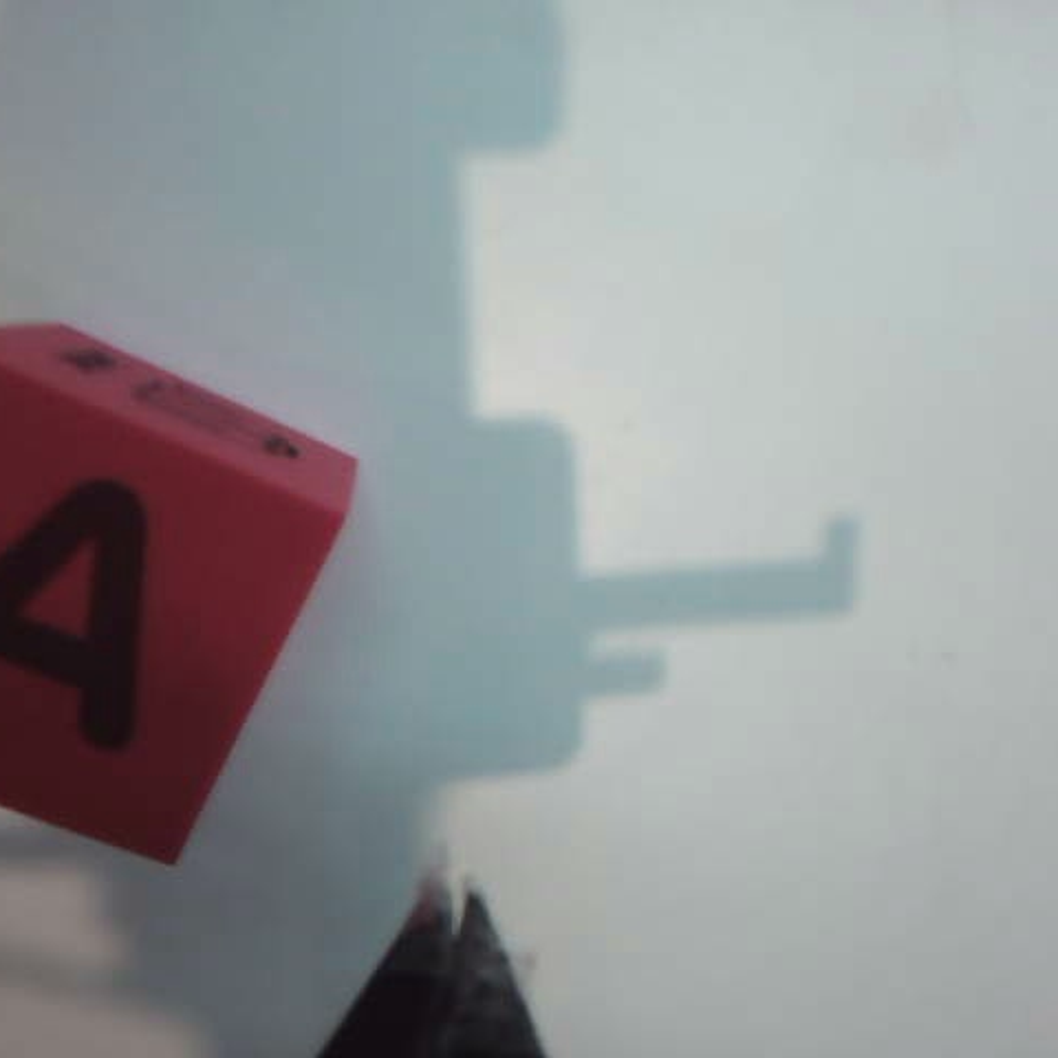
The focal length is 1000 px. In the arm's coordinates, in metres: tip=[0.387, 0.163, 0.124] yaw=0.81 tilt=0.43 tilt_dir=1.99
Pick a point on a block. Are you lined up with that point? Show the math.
Block: at (82, 552)
Spot straight below the gripper: (423, 658)
Offset right in the picture ≈ -0.040 m
Offset up in the picture ≈ 0.029 m
Picture right, in the arm's axes = (cos(yaw), sin(yaw)) = (cos(0.81), sin(0.81)) = (0.689, 0.724)
Picture up, in the arm's axes = (-sin(yaw), cos(yaw)) = (-0.724, 0.689)
Move = offset right × picture right + offset up × picture up = -0.040 × (0.689, 0.724) + 0.029 × (-0.724, 0.689) = (-0.049, -0.009) m
Target = tip + move = (0.387, 0.163) + (-0.049, -0.009) = (0.338, 0.154) m
Distance to move = √((-0.049)² + (-0.009)²) = 0.050 m
Lined up (within 0.02 m)? 0.050 ≥ 0.02, so no
